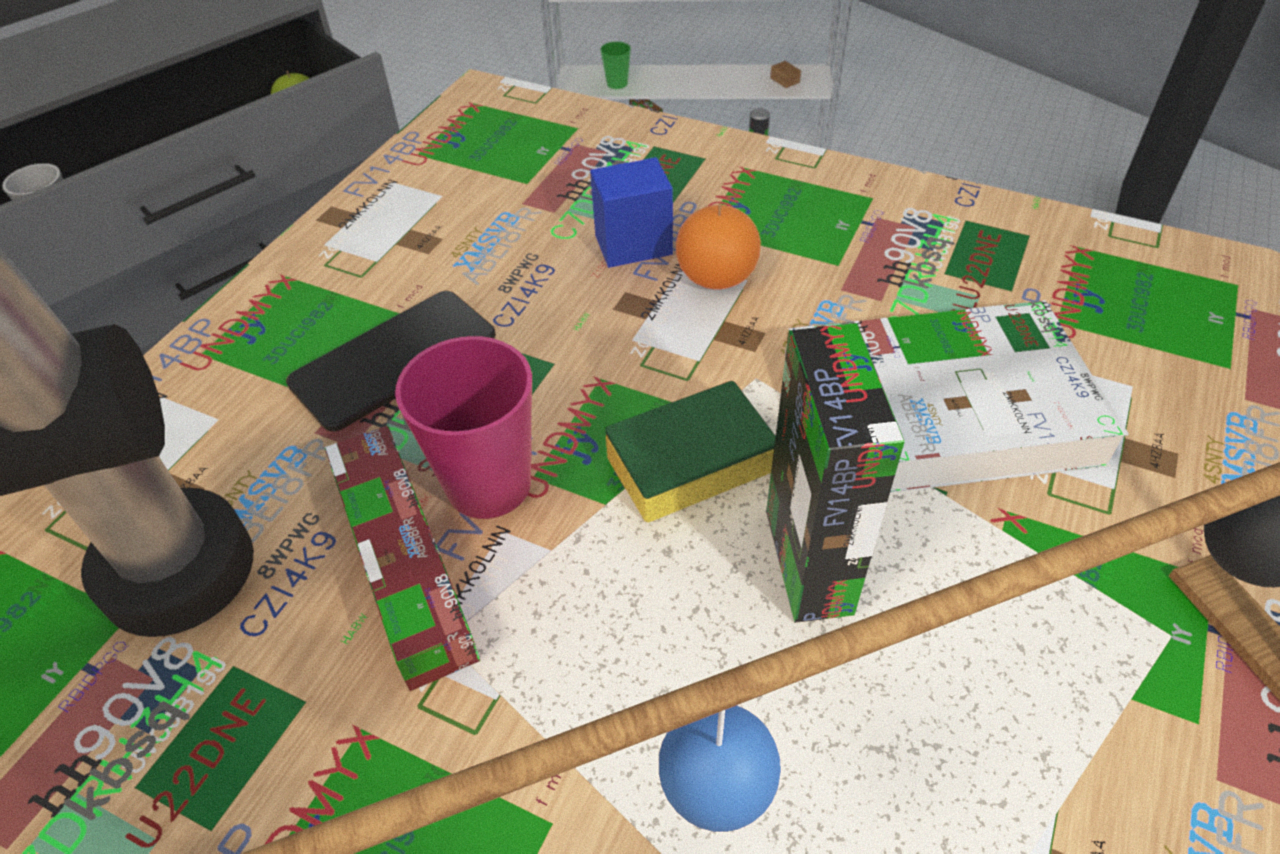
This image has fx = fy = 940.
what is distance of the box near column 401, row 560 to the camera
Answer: 58 centimetres
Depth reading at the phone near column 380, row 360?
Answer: 74 centimetres
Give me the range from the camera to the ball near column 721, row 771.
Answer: 29 centimetres
